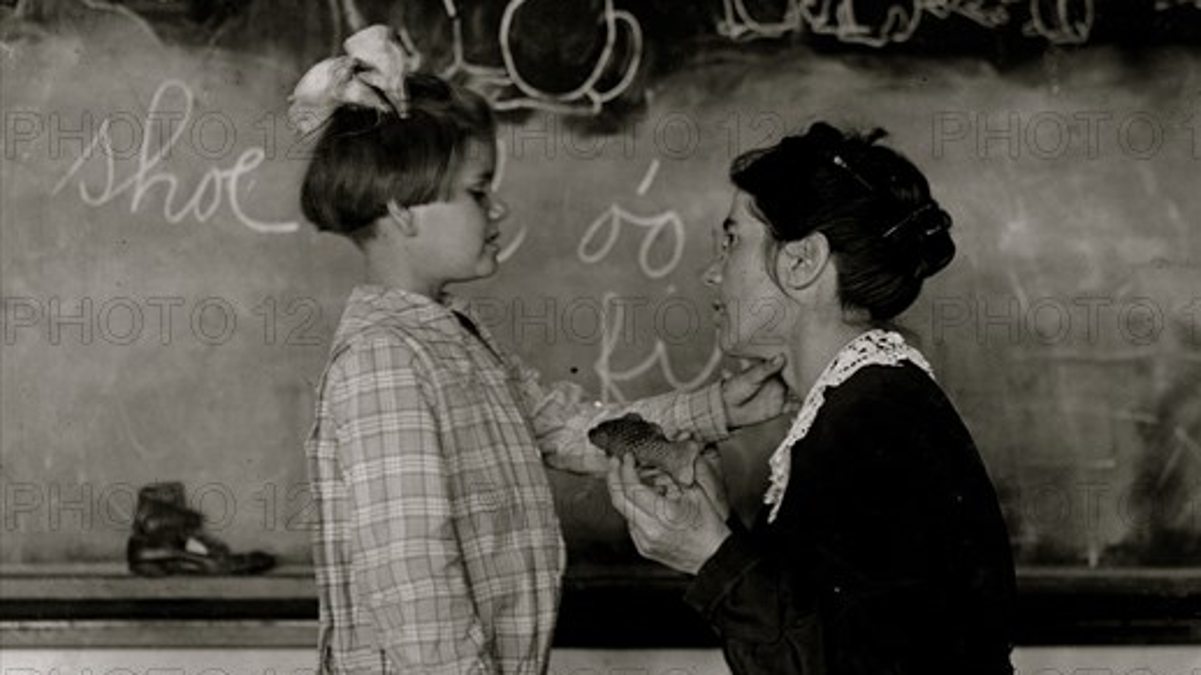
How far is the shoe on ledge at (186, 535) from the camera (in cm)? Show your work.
Endpoints: (125, 559), (277, 559)
True size: about 32.7 cm
Size in the image = 277 - 125 = 152 px
Focal length: about 1810 px
Distance = focal length * true size / size in the image = 1810 * 32.7 / 152 = 389.4 cm
